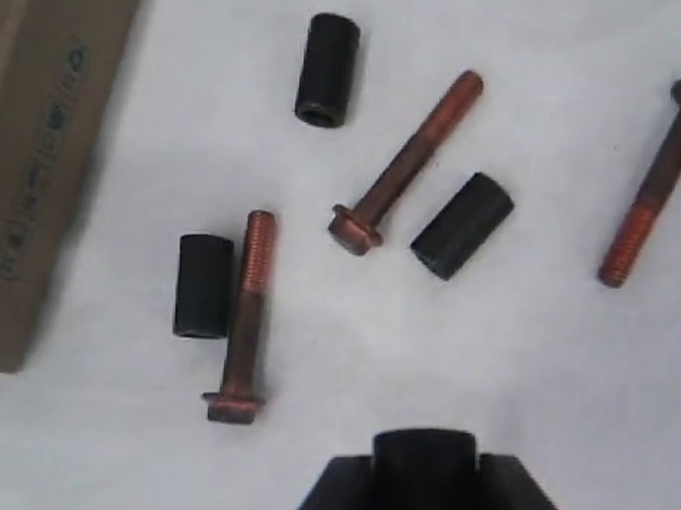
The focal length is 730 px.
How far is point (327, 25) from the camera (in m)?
0.247
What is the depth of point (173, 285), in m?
0.260
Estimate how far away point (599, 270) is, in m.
0.238
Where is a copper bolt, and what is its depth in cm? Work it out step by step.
Pixel: (354, 226)
Edge pixels: (340, 243), (474, 104)
Apparent size = sqrt((474 - 340)^2 + (243 - 104)^2) = 193 px
Actual size ≈ 6.7 cm
Depth = focal length * actual size / apparent size = 730 * 6.7 / 193 = 25.3 cm
